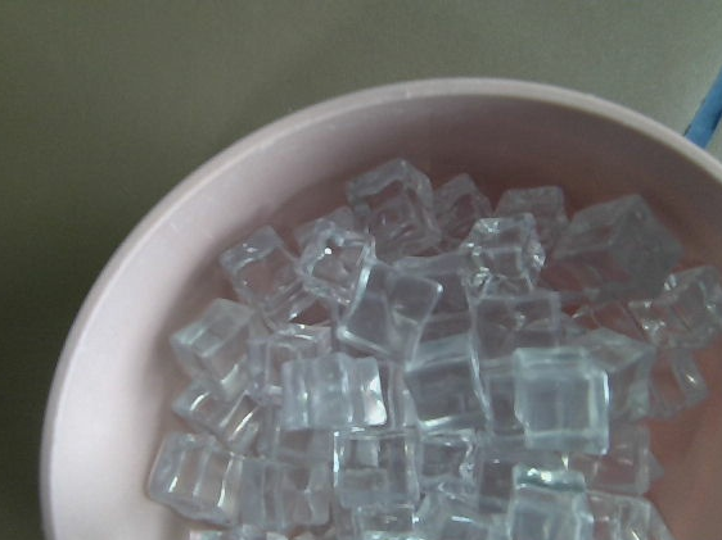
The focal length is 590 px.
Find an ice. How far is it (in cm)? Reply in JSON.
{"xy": [330, 390], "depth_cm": 16.7}
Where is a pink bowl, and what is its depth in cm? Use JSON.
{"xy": [513, 134], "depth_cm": 15.0}
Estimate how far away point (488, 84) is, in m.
0.13
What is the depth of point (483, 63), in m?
0.22
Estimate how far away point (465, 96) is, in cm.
13.0
